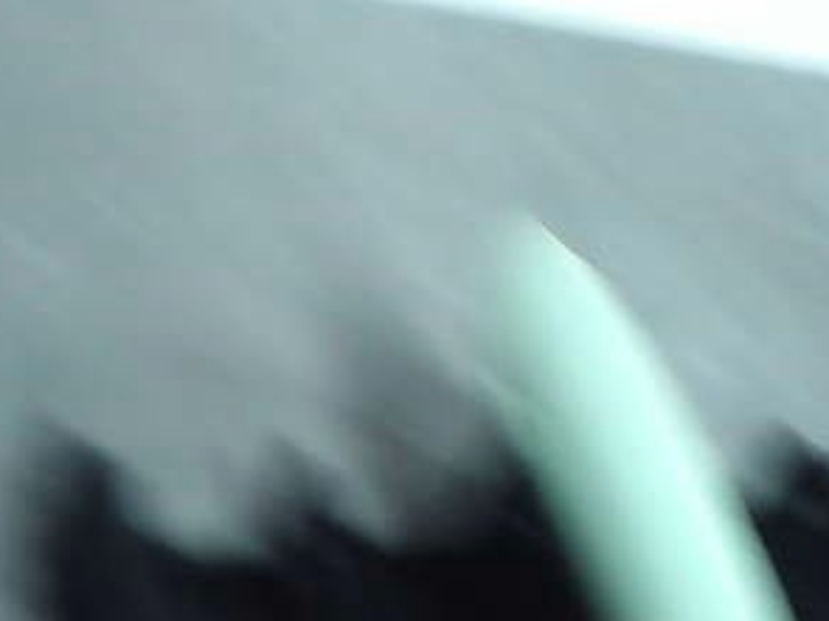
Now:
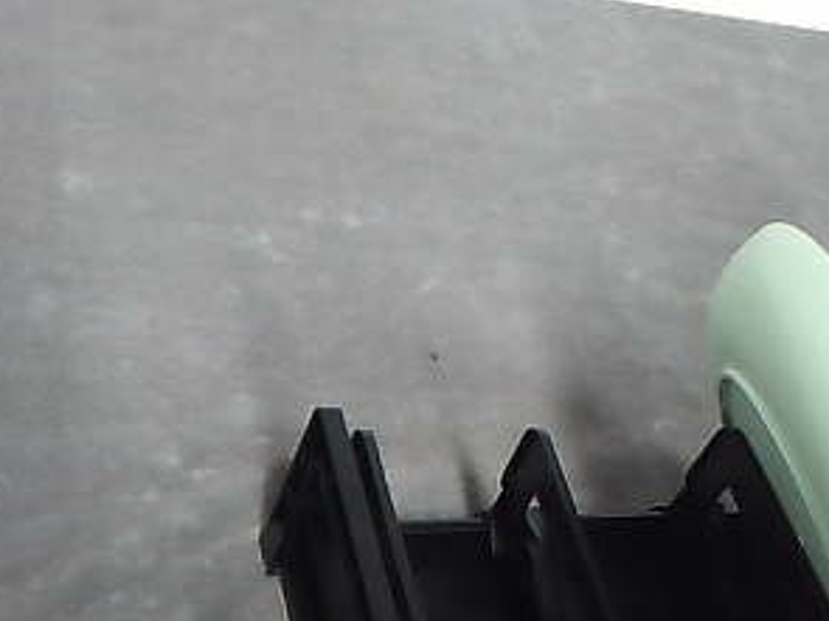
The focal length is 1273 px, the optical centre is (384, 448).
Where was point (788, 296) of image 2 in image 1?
[558, 319]
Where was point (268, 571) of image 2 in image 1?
[41, 613]
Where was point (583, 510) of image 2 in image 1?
[373, 530]
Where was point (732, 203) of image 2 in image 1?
[526, 208]
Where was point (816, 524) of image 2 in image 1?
[591, 552]
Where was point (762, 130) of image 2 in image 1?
[556, 134]
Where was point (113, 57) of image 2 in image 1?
out of view
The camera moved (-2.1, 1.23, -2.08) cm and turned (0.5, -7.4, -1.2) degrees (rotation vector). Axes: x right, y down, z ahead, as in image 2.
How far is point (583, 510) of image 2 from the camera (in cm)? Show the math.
In image 1: (373, 530)
Lens distortion: small
Without the rotation = (373, 530) rotated by (-0.5, 7.4, 1.2) degrees = (536, 543)
Parallax in x = 536 − 583 = -47 px
Pixels from centre = 536 − 384 = 152 px
Depth = (focal length × move right − pixels from centre × move ahead) ÷ parallax = (1273 × (-2.1) − 152 × (-2.08)) ÷ (-47) = (-2673.3 − (-316.16)) ÷ (-47) = -2357.14 ÷ (-47) = 50.2 cm
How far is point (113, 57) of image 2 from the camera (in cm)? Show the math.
In image 1: out of view, so can't triangulate
Estimated depth ≈ 60.2 cm
